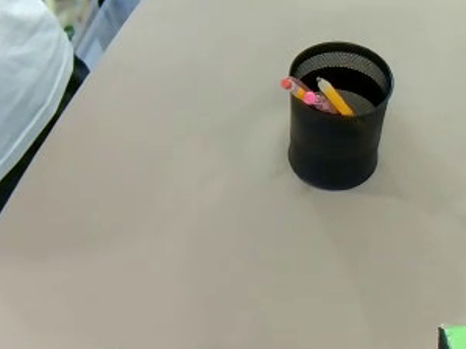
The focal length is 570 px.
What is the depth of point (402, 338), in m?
0.422
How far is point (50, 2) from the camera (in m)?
1.849
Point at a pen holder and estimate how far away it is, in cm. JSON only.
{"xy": [332, 147], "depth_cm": 44.9}
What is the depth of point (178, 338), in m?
0.427
